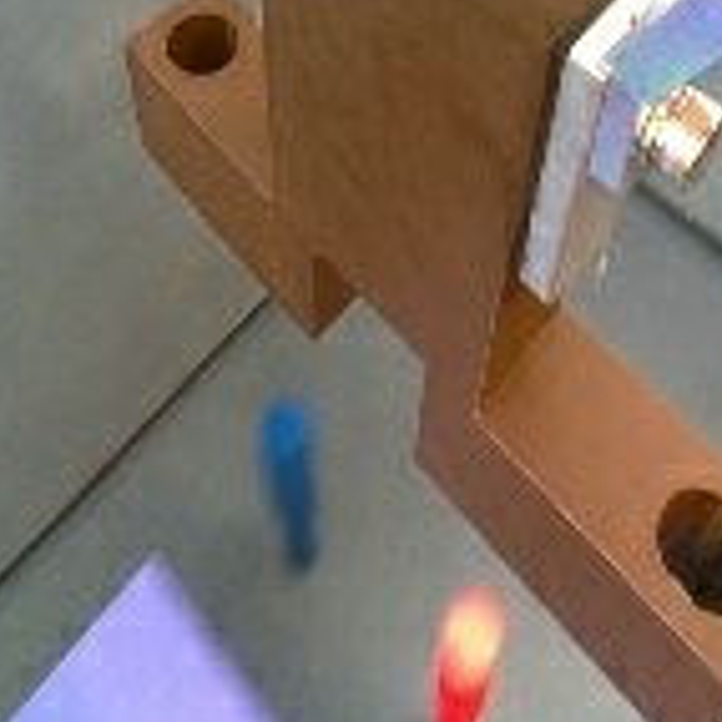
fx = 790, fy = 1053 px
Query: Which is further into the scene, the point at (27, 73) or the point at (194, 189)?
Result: point at (27, 73)
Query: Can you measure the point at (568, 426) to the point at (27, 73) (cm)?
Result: 33.4
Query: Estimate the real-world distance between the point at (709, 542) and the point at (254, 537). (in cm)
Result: 28.6
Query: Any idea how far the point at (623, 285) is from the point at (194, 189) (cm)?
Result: 34.0
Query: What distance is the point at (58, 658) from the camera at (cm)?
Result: 39.8
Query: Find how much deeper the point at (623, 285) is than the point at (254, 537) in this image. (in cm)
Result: 6.6
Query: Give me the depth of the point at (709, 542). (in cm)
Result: 17.2
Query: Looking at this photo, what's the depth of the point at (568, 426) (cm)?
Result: 16.9
